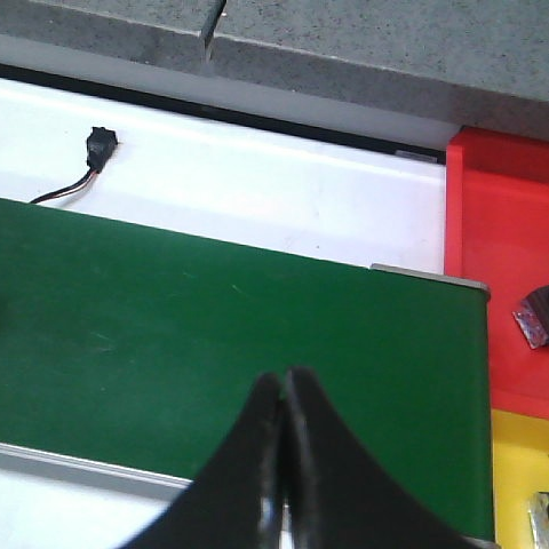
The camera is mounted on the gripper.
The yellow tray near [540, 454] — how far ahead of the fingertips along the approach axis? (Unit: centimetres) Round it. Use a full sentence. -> The forward offset of the yellow tray near [540, 454] from the gripper's fingertips along the gripper's pointing direction is 21 centimetres.
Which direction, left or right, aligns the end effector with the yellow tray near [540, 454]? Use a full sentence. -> Compared with the jaws, the yellow tray near [540, 454] is off to the right.
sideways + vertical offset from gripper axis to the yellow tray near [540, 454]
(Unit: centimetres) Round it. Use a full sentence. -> To center the yellow tray near [540, 454] on the tool axis, the gripper moves 17 centimetres to the right and 18 centimetres down.
